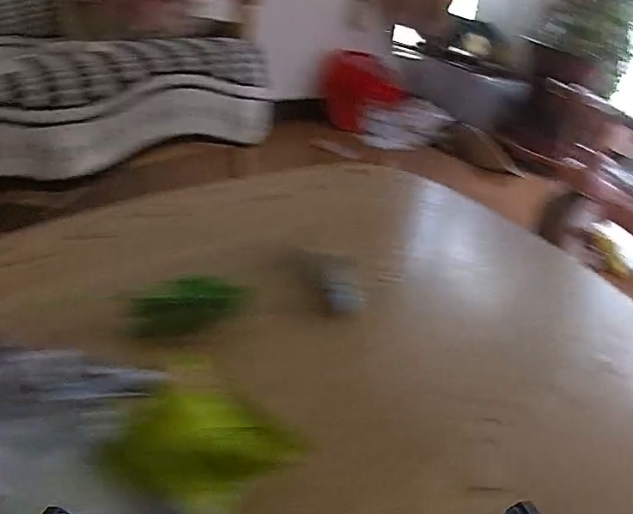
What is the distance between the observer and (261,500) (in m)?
0.237

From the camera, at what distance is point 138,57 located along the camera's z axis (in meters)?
0.957

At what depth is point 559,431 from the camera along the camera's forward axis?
30.9 centimetres

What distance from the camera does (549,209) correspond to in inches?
59.09

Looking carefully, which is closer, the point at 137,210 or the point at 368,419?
the point at 368,419

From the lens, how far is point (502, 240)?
0.541 metres

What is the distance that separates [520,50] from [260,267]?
2.598 metres

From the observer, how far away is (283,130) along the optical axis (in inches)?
86.29

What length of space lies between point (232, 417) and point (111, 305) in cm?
17.4

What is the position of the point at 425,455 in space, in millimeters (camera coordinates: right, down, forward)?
(63, 110, 278)

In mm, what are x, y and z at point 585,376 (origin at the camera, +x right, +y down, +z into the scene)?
(210, 83, 365)

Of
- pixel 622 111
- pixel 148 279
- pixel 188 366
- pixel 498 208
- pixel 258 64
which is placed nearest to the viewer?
pixel 188 366

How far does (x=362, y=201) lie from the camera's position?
562 millimetres

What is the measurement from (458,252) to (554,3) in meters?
2.263

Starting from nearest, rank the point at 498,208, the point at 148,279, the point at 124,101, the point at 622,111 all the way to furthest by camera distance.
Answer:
the point at 148,279, the point at 124,101, the point at 622,111, the point at 498,208

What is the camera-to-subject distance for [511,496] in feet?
0.852

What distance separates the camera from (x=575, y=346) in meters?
0.397

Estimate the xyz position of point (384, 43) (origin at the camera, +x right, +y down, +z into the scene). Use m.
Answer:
(0.341, -1.079, 2.477)

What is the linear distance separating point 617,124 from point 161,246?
137.1 cm

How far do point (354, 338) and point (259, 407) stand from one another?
95 millimetres

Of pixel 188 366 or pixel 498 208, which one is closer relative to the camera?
pixel 188 366

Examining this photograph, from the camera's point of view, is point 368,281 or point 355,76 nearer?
point 368,281

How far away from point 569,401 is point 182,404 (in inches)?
10.67
